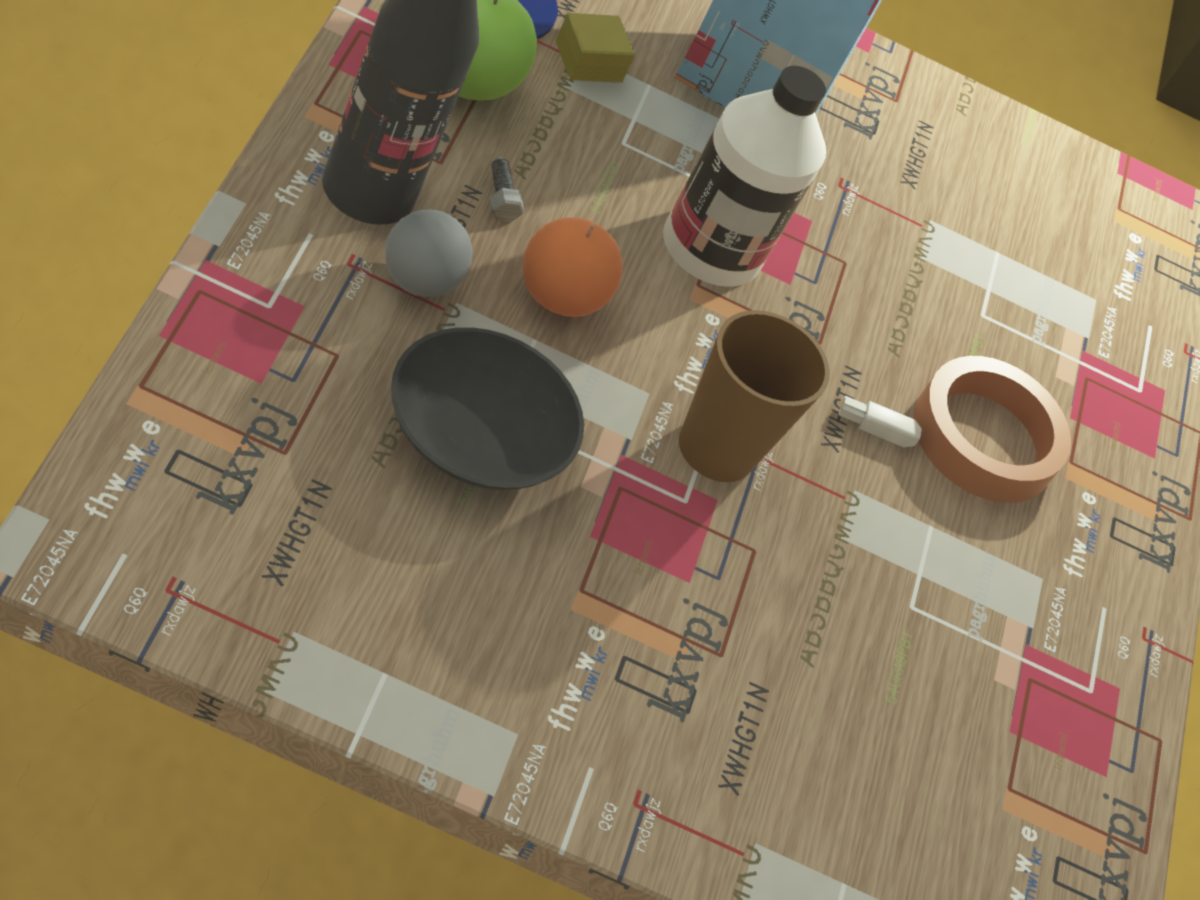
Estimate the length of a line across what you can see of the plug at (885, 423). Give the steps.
Actual size ≈ 5.3 cm
Edges: (841, 405), (919, 438)
Apparent size = sqrt((919 - 841)^2 + (438 - 405)^2) = 85 px
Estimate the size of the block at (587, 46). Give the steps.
Actual size ≈ 5.2 cm
Edges: (557, 45), (632, 49)
Apparent size = sqrt((632 - 557)^2 + (49 - 45)^2) = 75 px
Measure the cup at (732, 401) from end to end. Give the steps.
Actual size ≈ 10.5 cm
Edges: (683, 456), (801, 327)
Apparent size = sqrt((801 - 683)^2 + (456 - 327)^2) = 175 px
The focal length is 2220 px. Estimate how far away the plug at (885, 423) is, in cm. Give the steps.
Depth = focal length * actual size / apparent size = 2220 * 5.3 / 85 = 138.4 cm
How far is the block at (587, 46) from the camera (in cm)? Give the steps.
Depth = focal length * actual size / apparent size = 2220 * 5.2 / 75 = 153.9 cm
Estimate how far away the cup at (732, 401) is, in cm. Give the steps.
Depth = focal length * actual size / apparent size = 2220 * 10.5 / 175 = 133.2 cm
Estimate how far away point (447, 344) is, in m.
1.30
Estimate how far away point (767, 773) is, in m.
1.22
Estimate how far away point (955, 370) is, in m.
1.43
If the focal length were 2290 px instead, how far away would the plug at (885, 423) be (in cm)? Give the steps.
Depth = focal length * actual size / apparent size = 2290 * 5.3 / 85 = 142.8 cm
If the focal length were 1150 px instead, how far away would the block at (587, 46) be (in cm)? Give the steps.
Depth = focal length * actual size / apparent size = 1150 * 5.2 / 75 = 79.7 cm
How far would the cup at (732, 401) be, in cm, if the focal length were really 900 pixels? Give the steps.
Depth = focal length * actual size / apparent size = 900 * 10.5 / 175 = 54.0 cm
